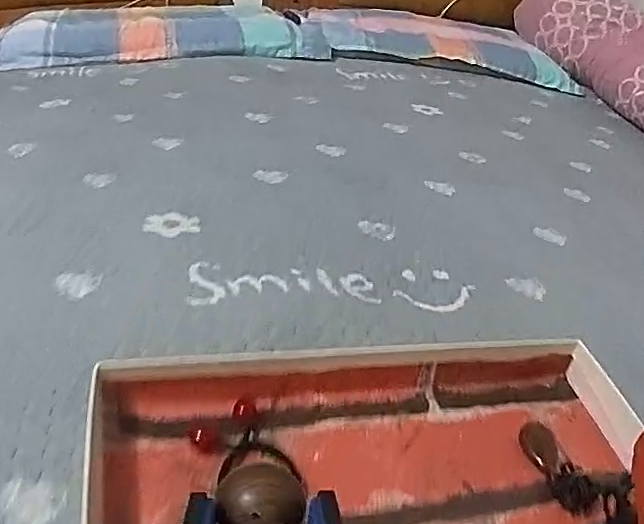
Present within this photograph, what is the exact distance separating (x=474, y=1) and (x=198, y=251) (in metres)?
1.38

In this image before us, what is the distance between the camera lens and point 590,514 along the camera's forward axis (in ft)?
1.06

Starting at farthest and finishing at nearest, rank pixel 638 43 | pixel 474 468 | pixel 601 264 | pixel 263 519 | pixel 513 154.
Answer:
pixel 638 43 → pixel 513 154 → pixel 601 264 → pixel 474 468 → pixel 263 519

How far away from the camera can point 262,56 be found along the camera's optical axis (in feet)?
3.96

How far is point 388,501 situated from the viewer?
0.32 metres

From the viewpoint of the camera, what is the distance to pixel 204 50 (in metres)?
1.18

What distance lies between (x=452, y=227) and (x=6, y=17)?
1.33 meters

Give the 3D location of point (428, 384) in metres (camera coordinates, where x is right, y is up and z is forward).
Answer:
(0.071, -0.079, 0.400)

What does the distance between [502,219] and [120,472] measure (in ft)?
1.66

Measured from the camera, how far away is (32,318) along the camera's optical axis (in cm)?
42.6

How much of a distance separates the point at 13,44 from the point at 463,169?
35.73 inches

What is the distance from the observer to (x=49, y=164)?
0.68 m

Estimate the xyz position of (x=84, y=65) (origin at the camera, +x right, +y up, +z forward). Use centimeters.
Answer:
(-44.5, 39.5, 109.9)

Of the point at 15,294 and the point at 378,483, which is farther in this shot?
the point at 15,294

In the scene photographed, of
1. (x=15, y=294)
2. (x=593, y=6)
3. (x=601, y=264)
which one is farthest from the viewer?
(x=593, y=6)

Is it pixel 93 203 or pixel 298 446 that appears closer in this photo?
pixel 298 446

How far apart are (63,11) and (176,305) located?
3.707 ft

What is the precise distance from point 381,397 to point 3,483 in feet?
0.78

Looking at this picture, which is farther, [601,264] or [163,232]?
[601,264]

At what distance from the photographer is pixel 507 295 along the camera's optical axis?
53.4 centimetres

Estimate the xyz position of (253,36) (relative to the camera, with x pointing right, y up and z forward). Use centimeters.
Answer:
(-13.0, 46.6, 120.8)

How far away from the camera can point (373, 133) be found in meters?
0.87

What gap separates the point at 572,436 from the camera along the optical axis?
381 millimetres
